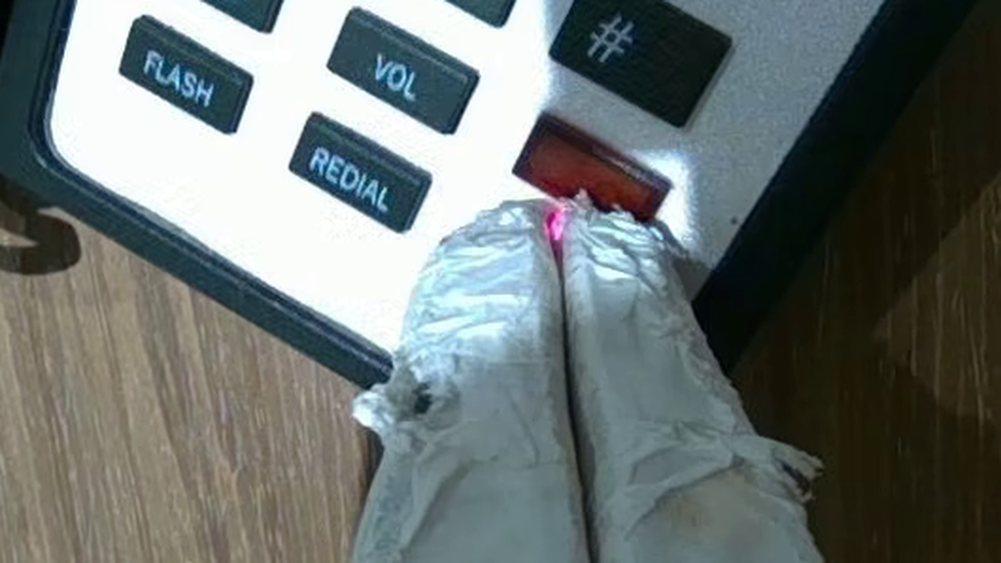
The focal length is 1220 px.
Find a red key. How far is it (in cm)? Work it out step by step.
Pixel: (592, 165)
Edge pixels: (527, 143), (657, 208)
Size in pixels = √((657 - 527)² + (208 - 143)²) = 145 px
True size ≈ 1.4 cm
Distance = focal length · true size / size in pixels = 1220 · 1.4 / 145 = 11.8 cm
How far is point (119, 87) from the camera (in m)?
0.134
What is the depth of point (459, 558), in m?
0.080
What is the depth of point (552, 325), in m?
0.102
